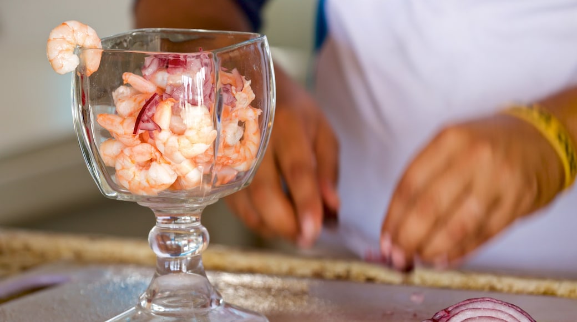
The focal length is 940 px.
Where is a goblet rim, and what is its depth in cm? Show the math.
Position in the image: (182, 31)
Edge pixels: (77, 48), (264, 36)
Span in pixels = √((264 − 77)² + (48 − 36)²) = 187 px
Actual span ≈ 11.3 cm
Distance from the camera = focal length × actual span / span in pixels = 940 × 11.3 / 187 = 56.8 cm
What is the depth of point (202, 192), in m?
0.513
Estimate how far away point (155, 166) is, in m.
0.493
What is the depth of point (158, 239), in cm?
53.1
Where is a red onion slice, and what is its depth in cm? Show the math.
Position in the image: (147, 115)
Edge pixels: (135, 134), (156, 92)
Span in pixels = √((156 − 135)² + (134 − 92)²) = 47 px
Actual span ≈ 2.4 cm
Distance from the camera = focal length × actual span / span in pixels = 940 × 2.4 / 47 = 48.0 cm
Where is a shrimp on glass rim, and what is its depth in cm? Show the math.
Position in the image: (70, 43)
Edge pixels: (46, 44), (101, 51)
Span in pixels = √((101 − 46)² + (51 − 44)²) = 55 px
Actual span ≈ 2.9 cm
Distance from the camera = focal length × actual span / span in pixels = 940 × 2.9 / 55 = 49.6 cm
